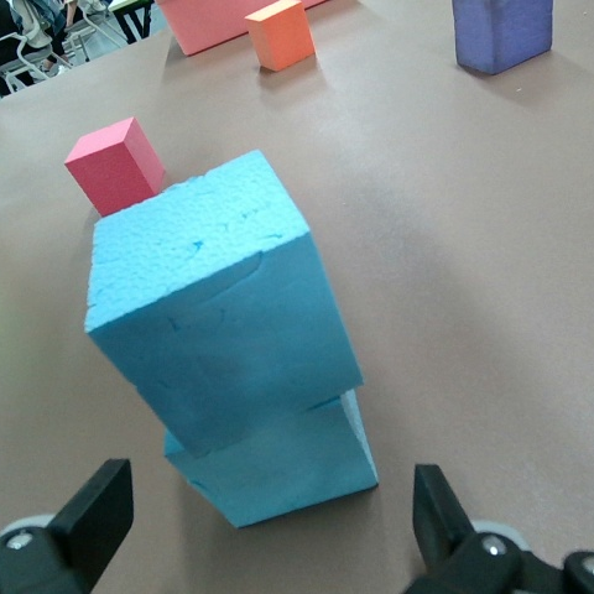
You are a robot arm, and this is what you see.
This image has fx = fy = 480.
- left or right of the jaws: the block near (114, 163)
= left
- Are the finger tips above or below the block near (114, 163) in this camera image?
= below
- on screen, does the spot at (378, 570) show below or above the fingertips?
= below
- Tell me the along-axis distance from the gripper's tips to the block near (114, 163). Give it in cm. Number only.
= 27.8
